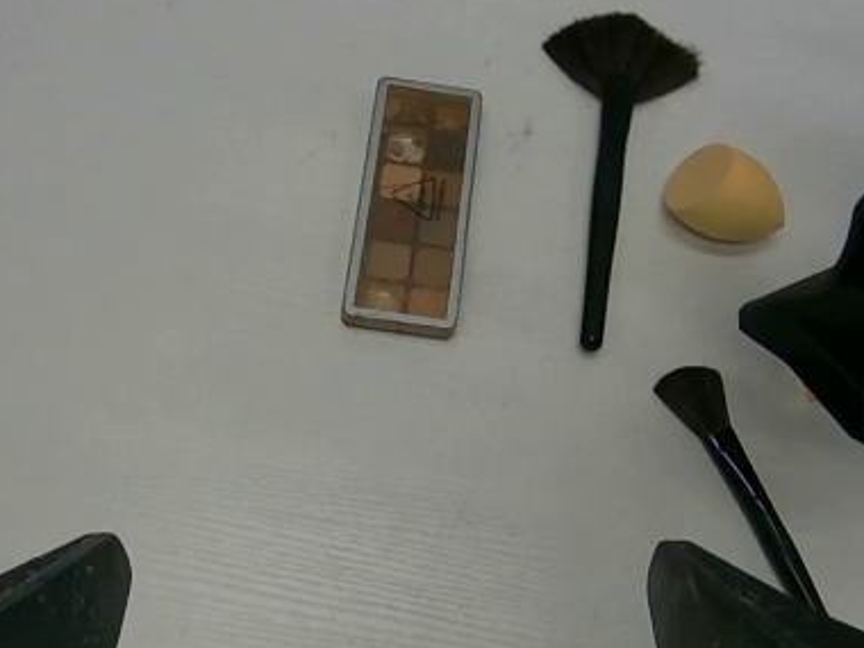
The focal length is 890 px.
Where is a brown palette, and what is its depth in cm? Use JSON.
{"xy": [408, 267], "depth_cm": 40.1}
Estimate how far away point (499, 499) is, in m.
0.378
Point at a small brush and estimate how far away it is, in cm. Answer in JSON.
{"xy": [615, 57], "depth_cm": 44.1}
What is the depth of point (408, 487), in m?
0.377
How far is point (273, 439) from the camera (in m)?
0.379
